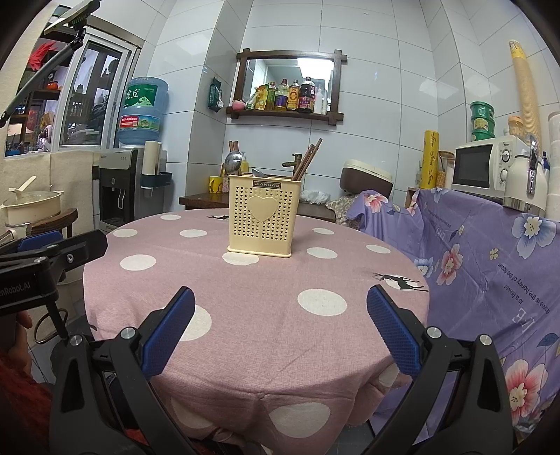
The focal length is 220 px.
i need the depth for the spot at pixel x=165, y=127
Tell me briefly.
Somewhere near 1039 mm.
I'm trying to figure out if the spot at pixel x=249, y=100 or the spot at pixel x=203, y=263 is closer to the camera. Which? Answer in a sentence.
The spot at pixel x=203, y=263 is the nearer one.
Is the spot at pixel x=251, y=103 nearer the camera than the spot at pixel x=151, y=251, or is it the reverse? Tell me briefly.
The spot at pixel x=151, y=251, I think.
The spot at pixel x=234, y=95 is how far from the camera? Answer in a sentence.
I'd say 1293 mm.
Give the depth of the spot at pixel x=130, y=257 relative to the camera. Tell me briefly.
Maybe 335 mm.
Tell me the distance between the spot at pixel x=203, y=263 and the spot at pixel x=249, y=100. Answer in a sentence.
My estimate is 1246 mm.
